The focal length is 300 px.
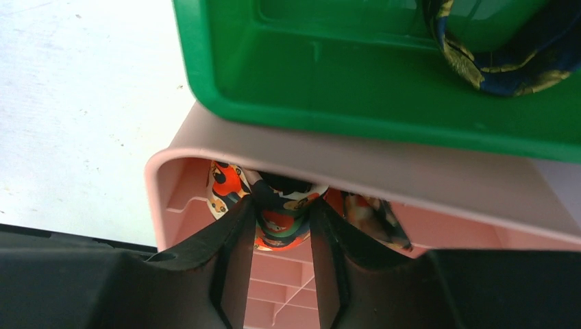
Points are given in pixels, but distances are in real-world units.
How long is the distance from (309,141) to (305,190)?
2.2 centimetres

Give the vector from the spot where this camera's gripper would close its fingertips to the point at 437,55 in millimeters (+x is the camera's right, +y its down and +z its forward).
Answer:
(79, -74, 2)

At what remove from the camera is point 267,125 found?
129 millimetres

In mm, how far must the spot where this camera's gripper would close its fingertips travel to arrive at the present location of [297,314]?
251

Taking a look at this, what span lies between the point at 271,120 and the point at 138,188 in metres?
0.23

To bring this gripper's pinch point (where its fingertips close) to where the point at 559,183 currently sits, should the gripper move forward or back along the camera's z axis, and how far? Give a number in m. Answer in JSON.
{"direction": "forward", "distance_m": 0.021}

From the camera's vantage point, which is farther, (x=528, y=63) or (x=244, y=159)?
(x=528, y=63)

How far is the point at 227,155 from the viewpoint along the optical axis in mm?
114

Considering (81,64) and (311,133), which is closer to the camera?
(311,133)

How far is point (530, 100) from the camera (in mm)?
135

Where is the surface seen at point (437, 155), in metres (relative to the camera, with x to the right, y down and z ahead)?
(0.076, -0.004, 0.151)

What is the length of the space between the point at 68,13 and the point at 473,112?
0.21 meters

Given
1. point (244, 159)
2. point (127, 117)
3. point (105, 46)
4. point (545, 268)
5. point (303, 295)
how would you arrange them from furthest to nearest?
point (303, 295) > point (127, 117) > point (105, 46) > point (244, 159) > point (545, 268)

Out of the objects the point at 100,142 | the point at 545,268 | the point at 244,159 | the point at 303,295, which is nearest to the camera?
the point at 545,268

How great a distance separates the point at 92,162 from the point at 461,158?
293 millimetres

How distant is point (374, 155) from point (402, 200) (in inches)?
0.96

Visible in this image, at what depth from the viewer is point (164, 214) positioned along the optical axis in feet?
0.52

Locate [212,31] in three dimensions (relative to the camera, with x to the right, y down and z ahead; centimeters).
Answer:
(-2.6, -4.6, 10.3)

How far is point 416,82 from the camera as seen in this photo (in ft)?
0.45

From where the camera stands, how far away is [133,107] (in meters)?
0.21

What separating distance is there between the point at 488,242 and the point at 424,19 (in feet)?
0.52

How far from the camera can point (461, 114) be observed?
0.13 metres

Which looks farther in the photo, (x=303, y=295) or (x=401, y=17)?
(x=303, y=295)

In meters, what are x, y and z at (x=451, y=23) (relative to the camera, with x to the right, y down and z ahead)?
(0.081, -0.070, 0.146)

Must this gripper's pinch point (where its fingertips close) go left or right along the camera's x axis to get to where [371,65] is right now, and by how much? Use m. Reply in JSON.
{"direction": "right", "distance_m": 0.043}

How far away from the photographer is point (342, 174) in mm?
122

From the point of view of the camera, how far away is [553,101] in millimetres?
136
